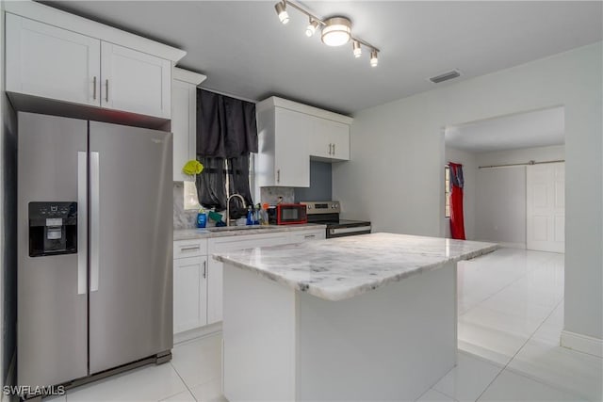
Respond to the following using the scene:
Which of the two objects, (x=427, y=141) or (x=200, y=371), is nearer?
(x=200, y=371)

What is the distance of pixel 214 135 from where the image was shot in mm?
3205

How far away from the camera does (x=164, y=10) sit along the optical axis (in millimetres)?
1960

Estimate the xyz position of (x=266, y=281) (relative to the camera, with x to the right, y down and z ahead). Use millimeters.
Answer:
(-161, 368, 1354)

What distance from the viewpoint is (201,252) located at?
257 cm

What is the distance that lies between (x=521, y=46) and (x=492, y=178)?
5.94m

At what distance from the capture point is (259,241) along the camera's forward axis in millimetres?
2971

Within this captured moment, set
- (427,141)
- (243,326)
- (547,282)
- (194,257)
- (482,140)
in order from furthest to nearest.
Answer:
(482,140)
(547,282)
(427,141)
(194,257)
(243,326)

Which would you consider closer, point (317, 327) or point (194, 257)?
point (317, 327)

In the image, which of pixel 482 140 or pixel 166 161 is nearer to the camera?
pixel 166 161

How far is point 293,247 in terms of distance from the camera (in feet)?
5.85

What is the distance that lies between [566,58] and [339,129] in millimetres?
2363

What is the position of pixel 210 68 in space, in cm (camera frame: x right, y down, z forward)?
(-85, -125, 280)

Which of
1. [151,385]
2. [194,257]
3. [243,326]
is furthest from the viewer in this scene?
[194,257]

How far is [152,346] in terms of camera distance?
2.09m

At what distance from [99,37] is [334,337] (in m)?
2.41

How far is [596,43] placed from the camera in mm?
2311

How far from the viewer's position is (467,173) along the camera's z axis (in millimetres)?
7488

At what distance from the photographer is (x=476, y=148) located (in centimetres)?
689

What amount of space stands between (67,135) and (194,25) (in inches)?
44.2

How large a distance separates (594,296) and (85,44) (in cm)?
414

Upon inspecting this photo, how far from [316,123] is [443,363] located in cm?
289

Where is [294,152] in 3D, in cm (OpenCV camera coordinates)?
(-9, -58, 362)
